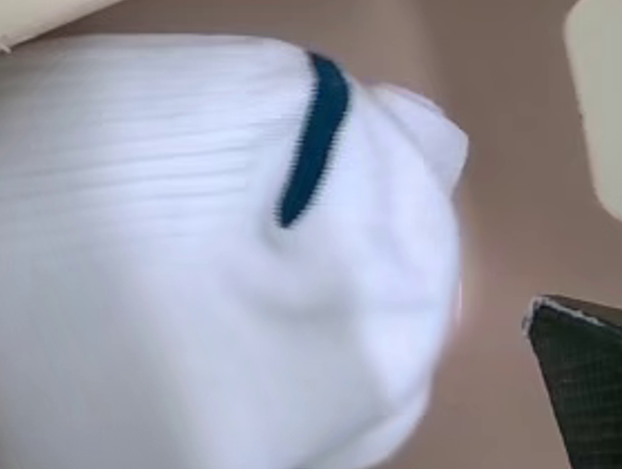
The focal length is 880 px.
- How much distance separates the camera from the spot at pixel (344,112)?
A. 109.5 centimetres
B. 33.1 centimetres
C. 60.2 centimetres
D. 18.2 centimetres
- D
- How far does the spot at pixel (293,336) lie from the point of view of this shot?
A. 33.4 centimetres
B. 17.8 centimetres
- B
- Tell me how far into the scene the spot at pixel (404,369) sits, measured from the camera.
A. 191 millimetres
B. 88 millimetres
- A
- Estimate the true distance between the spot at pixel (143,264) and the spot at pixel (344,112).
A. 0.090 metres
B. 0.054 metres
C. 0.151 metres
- B
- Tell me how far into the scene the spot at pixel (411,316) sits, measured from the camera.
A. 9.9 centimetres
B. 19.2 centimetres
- B
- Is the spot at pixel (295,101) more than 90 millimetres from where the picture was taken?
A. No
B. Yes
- B
